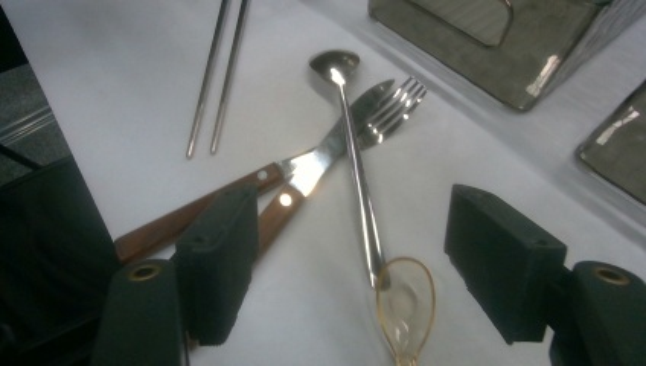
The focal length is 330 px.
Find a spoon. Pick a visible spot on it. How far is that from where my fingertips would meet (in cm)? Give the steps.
Where the fingertips would meet: pixel (348, 202), depth ≈ 11.2 cm
Spoon: pixel (404, 285), depth ≈ 16.7 cm
Forward = object depth - fingertip depth = 16.7 - 11.2 = 5.5 cm
Right of the fingertips ≈ 3.2 cm
Down from the fingertips ≈ 4.5 cm
Straight-line distance = sqrt(forward^2 + right^2 + down^2) = sqrt(5.5^2 + 3.2^2 + 4.5^2) = 7.8 cm
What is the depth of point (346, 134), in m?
0.206
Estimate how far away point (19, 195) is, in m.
0.281
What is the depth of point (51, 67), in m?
0.265
